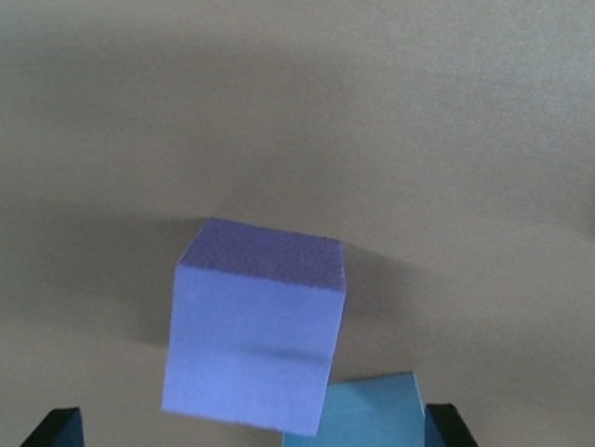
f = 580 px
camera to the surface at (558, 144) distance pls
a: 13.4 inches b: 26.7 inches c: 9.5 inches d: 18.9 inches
c: 9.5 inches
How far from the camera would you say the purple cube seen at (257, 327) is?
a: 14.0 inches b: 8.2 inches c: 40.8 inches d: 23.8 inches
b: 8.2 inches
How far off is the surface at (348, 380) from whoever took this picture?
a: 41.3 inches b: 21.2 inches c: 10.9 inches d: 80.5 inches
c: 10.9 inches
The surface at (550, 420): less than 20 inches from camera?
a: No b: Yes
b: Yes
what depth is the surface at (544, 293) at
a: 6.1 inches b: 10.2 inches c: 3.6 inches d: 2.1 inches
b: 10.2 inches
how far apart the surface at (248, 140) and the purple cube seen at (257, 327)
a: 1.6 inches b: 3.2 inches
b: 3.2 inches
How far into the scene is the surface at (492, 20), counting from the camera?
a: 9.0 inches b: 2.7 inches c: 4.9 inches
a: 9.0 inches
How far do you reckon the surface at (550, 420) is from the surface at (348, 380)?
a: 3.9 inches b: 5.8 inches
a: 3.9 inches
